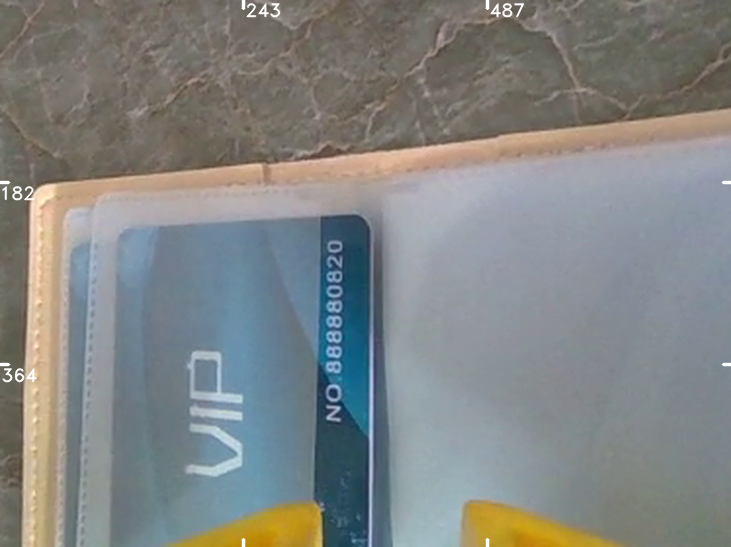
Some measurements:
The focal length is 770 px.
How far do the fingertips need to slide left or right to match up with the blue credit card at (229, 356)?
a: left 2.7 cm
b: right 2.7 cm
a
